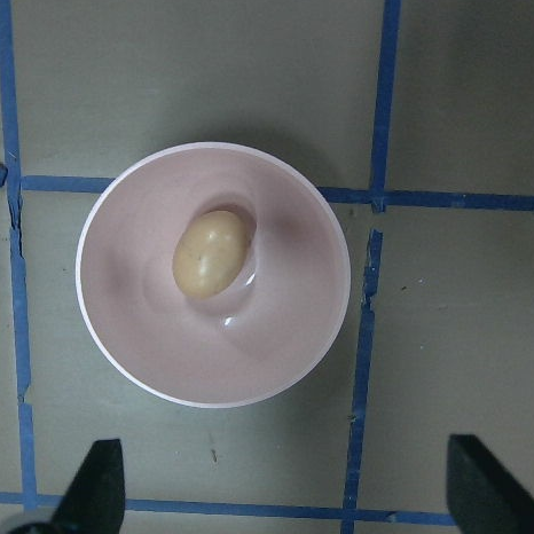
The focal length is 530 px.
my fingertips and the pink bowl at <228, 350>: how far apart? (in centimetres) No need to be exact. 17 centimetres
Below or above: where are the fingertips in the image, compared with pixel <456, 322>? below
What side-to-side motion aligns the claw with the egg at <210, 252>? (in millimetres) 31 millimetres to the left
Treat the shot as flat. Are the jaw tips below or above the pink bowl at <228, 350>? below
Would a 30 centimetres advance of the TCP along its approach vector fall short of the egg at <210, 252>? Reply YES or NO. NO
